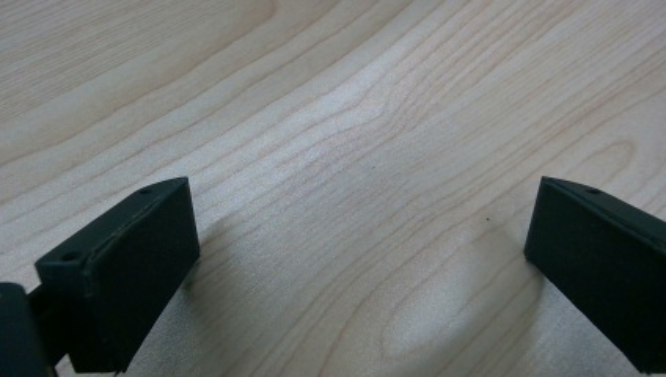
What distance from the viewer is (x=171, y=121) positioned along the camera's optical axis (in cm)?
10.6

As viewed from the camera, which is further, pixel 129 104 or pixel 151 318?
pixel 129 104

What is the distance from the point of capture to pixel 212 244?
9.0 centimetres

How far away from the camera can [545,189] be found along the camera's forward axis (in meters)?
0.078

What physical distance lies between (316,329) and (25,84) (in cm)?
12.3

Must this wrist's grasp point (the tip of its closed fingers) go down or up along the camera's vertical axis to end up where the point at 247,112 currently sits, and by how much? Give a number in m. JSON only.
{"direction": "up", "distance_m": 0.026}

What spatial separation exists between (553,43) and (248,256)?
0.417ft

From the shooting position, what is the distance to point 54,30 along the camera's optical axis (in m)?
0.122

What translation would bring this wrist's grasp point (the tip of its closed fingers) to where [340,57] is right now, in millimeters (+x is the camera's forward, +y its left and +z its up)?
(6, 8, 47)

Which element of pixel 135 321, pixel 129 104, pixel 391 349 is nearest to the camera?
pixel 135 321

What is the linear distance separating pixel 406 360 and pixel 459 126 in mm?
69

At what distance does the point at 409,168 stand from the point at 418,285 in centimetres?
3.3

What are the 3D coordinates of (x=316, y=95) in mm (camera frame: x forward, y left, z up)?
(111, 5, 30)

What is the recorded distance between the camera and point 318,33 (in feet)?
0.400

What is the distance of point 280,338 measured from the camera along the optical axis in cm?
8.1

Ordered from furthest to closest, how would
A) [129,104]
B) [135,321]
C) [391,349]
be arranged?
[129,104], [391,349], [135,321]

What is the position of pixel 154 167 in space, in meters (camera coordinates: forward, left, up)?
(0.100, 0.052, 0.006)

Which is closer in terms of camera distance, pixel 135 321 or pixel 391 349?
pixel 135 321

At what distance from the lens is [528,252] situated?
88 millimetres

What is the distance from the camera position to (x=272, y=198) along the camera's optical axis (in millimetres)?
96

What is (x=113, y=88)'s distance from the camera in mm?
111

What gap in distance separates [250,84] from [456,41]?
0.242 feet

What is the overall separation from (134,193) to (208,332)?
3.7 centimetres

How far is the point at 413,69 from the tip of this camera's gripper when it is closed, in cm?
4.6

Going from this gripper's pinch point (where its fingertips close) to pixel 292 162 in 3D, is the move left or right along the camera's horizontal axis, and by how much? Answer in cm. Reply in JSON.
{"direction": "left", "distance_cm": 2.2}

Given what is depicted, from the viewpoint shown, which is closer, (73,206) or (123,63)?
(73,206)

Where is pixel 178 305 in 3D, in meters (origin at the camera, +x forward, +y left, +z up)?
(0.084, 0.038, -0.029)
